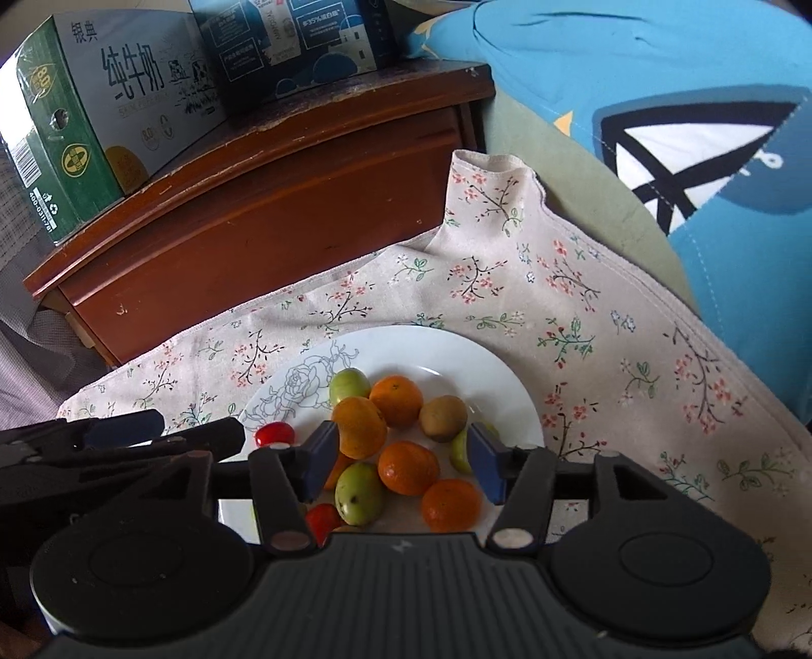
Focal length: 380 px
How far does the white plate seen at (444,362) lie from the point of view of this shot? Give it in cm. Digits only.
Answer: 25.2
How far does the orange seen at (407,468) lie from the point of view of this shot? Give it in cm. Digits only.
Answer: 18.4
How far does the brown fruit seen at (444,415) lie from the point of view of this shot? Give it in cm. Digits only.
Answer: 20.5
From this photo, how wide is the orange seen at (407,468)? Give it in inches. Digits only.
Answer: 1.2
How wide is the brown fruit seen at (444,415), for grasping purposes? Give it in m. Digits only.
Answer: 0.028
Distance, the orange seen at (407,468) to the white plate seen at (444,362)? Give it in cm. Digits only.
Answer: 8.8
